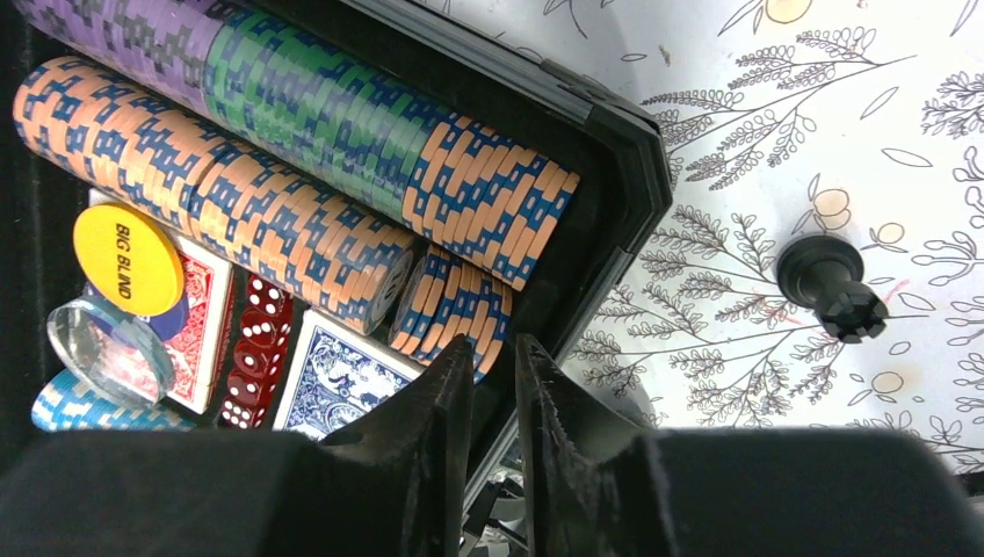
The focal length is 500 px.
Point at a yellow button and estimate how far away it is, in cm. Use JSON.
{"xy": [124, 248], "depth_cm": 19.4}
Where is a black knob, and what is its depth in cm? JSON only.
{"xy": [822, 263], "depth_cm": 15.1}
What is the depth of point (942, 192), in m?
0.146
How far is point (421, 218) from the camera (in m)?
0.143
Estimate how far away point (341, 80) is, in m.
0.138
